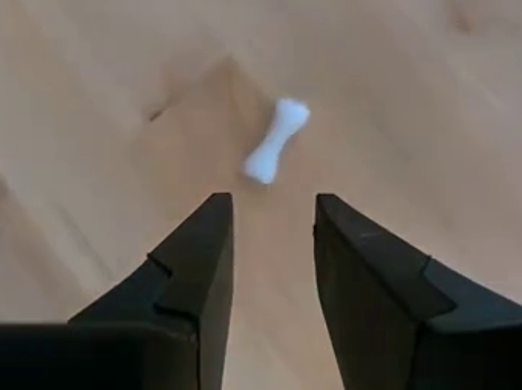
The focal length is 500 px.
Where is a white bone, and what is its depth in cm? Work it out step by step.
Location: (291, 115)
Edge pixels: (255, 180), (297, 102)
Apparent size = √((297 - 255)² + (180 - 102)²) = 89 px
Physical size ≈ 2.5 cm
Depth = focal length × physical size / apparent size = 500 × 2.5 / 89 = 14.0 cm
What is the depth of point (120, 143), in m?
0.156
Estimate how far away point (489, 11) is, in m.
0.126
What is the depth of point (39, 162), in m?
0.164
